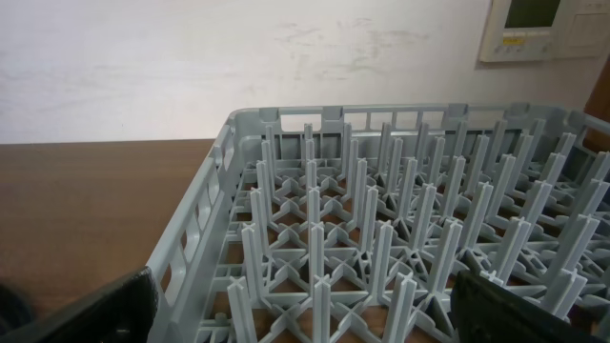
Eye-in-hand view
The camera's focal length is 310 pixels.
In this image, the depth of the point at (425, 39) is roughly 55.3 cm.
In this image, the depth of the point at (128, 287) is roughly 8.1 cm.
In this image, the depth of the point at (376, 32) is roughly 54.6 cm.
